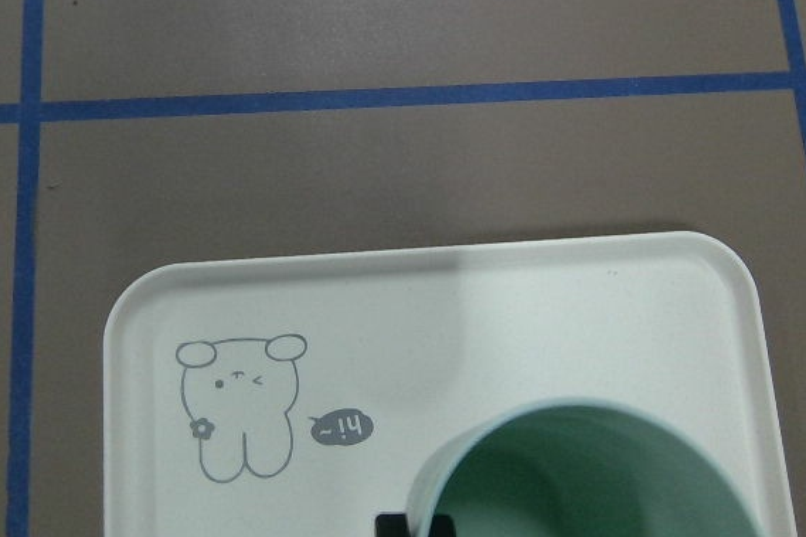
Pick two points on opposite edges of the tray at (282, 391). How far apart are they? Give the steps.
Actual span ≈ 31.7 cm
Edge pixels: (104, 386), (771, 386)
Apparent span = 771 - 104 = 667 px
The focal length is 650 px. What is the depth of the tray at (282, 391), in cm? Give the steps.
Depth = focal length * actual span / apparent span = 650 * 31.7 / 667 = 30.9 cm
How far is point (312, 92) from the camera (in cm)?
33.2
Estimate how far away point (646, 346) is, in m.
0.318
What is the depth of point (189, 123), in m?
0.325
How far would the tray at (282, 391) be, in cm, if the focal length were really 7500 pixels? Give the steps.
Depth = focal length * actual span / apparent span = 7500 * 31.7 / 667 = 356.4 cm
